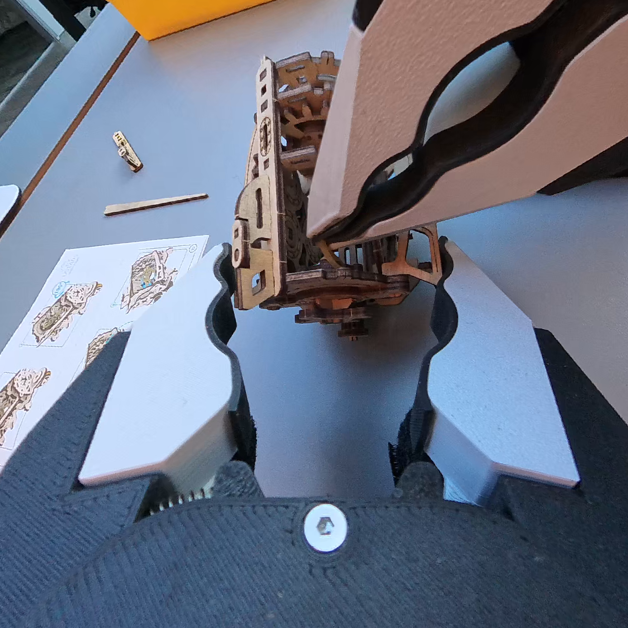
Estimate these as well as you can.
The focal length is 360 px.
A string stretched from the picture sheet at (90,310) to pixel (432,20) would measure 26.4 centimeters.
A string stretched from pixel (308,75) to the thin wooden stick at (156,204) would measure 19.1 centimeters.
A string stretched from the wooden model at (269,216) to the grey table at (607,310) would measure 12.9 centimeters.
